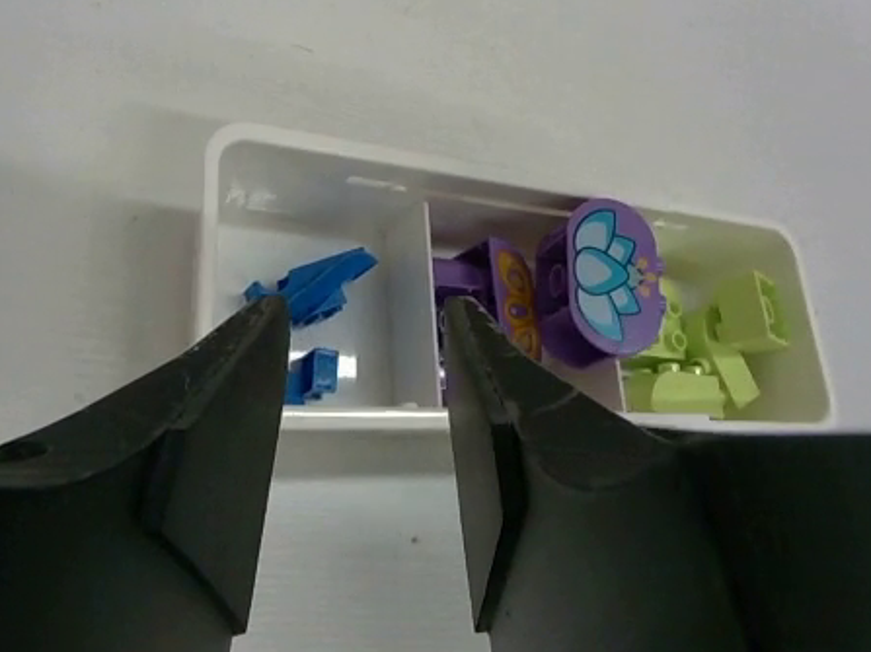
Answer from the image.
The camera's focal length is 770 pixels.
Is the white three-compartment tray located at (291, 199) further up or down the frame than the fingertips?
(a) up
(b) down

a

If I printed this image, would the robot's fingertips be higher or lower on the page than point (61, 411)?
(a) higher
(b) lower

a

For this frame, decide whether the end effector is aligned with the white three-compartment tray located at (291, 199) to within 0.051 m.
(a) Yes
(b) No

b

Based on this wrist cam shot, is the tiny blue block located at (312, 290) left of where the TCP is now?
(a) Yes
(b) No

a

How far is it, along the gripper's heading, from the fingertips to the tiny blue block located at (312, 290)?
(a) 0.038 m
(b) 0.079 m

b

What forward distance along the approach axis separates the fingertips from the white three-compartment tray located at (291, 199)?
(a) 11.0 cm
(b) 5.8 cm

a

